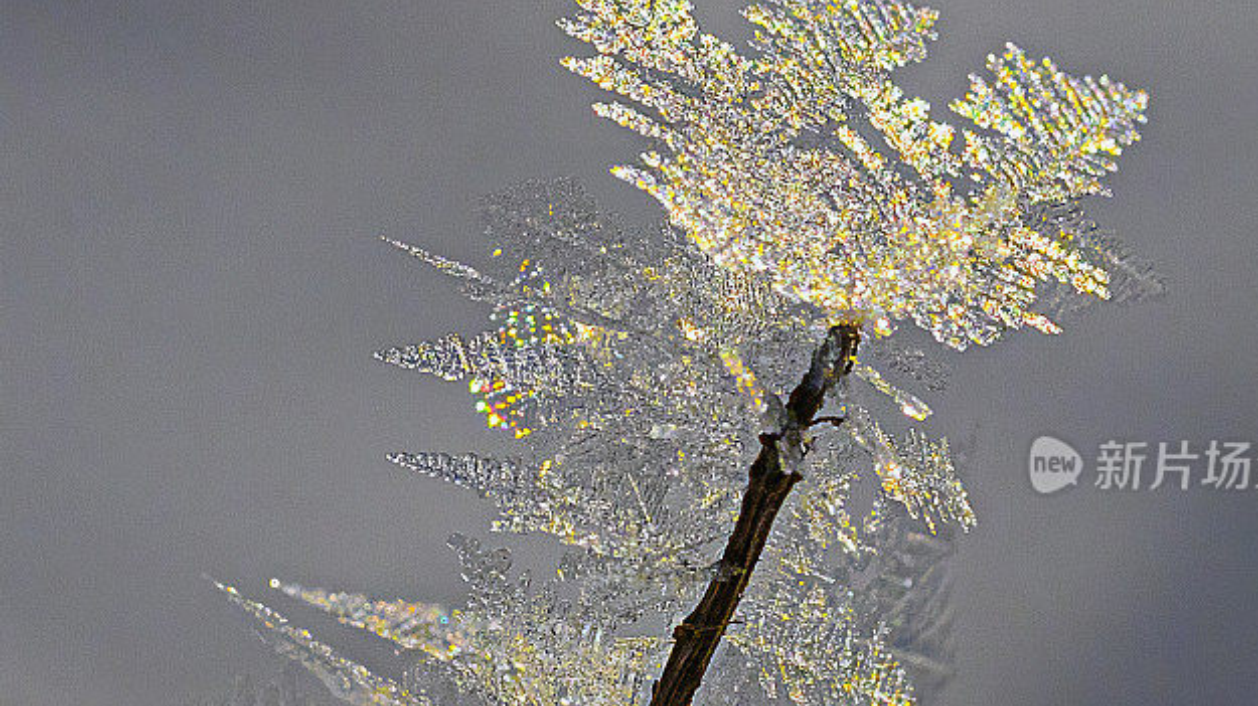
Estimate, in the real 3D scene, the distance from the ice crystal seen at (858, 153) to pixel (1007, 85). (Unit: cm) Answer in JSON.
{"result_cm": 0.5}
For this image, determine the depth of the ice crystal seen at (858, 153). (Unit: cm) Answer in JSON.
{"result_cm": 7.5}
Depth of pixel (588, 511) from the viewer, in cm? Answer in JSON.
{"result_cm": 8.0}
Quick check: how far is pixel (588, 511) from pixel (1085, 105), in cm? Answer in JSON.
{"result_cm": 2.1}
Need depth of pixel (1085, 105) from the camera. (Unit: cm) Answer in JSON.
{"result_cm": 7.3}
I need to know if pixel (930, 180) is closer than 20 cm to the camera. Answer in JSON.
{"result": true}
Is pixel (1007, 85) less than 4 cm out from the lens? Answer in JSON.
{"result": false}
